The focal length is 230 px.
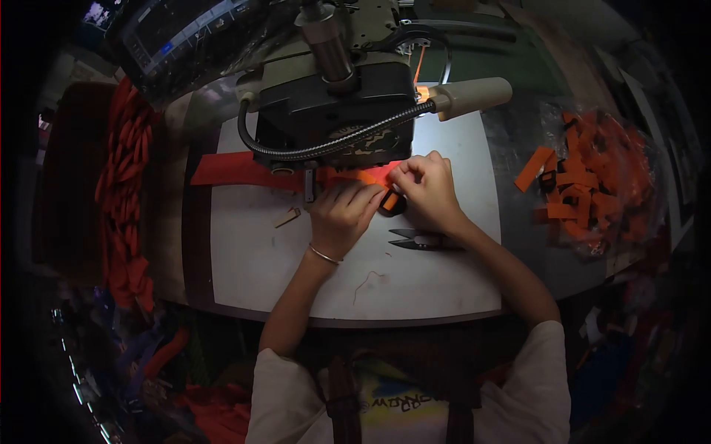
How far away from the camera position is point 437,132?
34.3 cm

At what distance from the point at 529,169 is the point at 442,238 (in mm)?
207

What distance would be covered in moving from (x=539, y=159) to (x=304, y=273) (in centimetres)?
43.6

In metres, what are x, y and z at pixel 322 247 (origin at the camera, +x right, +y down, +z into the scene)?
(-0.054, 0.030, 0.292)

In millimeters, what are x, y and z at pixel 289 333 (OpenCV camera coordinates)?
(-113, 167, 305)

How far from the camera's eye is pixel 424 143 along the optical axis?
1.126ft

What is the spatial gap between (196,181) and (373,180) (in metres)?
0.397

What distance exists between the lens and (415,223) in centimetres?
32.9

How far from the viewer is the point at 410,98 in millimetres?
120

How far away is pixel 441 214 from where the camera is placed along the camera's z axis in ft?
0.875

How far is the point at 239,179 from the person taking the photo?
39.0cm

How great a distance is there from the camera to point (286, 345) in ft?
1.009

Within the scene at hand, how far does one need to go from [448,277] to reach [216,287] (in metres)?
0.436

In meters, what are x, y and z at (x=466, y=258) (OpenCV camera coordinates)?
(0.150, 0.051, 0.309)

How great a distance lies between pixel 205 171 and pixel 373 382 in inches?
20.11

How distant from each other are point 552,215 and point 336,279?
37.3cm

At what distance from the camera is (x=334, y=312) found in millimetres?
341

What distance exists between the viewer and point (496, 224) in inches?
12.39
